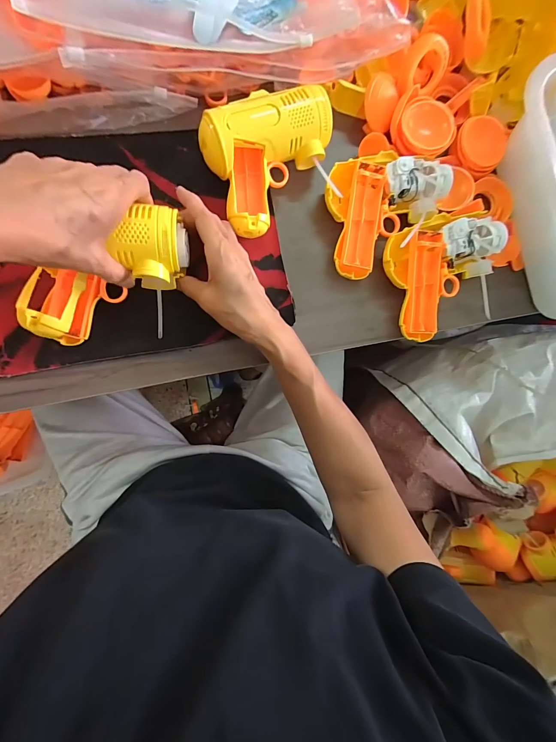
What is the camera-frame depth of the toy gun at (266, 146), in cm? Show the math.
Edges: (259, 90), (259, 237)
Real size across the line of sight: about 15.1 cm
Size in the image = 237 - 90 = 147 px
Focal length: about 320 px
Distance = focal length * real size / size in the image = 320 * 15.1 / 147 = 32.9 cm
